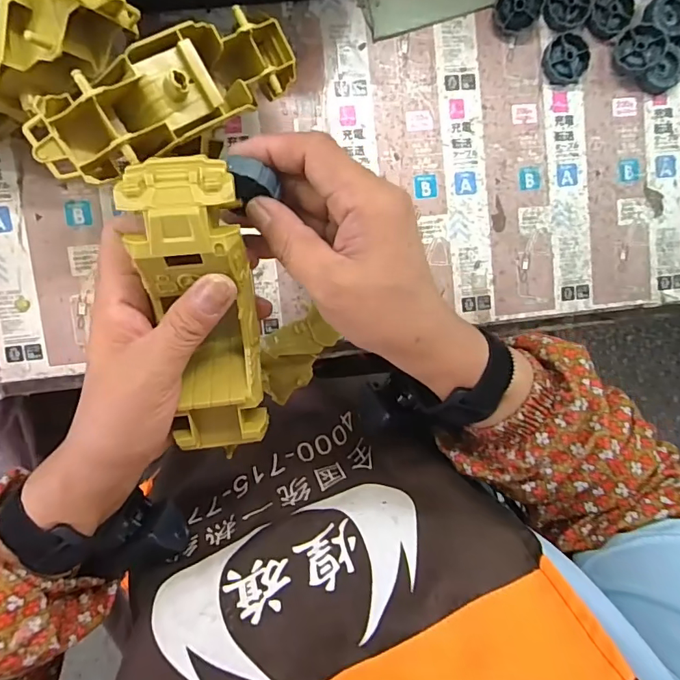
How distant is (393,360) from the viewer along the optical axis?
257mm

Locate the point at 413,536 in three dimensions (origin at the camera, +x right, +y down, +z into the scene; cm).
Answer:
(4.3, 11.3, 27.4)

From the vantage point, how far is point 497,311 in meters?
0.427

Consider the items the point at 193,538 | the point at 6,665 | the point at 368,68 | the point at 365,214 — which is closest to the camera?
the point at 365,214

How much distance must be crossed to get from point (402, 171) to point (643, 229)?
0.746 feet

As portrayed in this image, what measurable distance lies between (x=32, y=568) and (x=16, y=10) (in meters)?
0.311

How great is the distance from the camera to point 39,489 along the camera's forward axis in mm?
255

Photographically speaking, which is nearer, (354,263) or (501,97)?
(354,263)

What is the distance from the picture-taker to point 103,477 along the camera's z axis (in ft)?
0.825

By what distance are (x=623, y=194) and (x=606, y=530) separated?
0.294 meters

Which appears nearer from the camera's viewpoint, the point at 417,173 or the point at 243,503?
the point at 243,503

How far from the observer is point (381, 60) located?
15.55 inches

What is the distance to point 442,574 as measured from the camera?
25.6 cm

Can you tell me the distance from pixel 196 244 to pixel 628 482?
0.296 m

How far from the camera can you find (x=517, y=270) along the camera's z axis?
0.426m

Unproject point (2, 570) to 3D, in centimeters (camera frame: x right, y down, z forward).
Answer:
(-17.9, 12.3, 25.3)

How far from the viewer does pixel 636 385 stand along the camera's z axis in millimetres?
1130

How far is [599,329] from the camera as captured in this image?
1105mm

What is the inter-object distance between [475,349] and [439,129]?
0.764ft

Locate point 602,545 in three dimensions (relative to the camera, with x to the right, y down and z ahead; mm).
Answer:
(169, 133, 305)

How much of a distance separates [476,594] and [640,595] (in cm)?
9.5

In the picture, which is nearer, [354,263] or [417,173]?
[354,263]

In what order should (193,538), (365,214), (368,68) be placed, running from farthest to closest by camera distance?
(368,68)
(193,538)
(365,214)
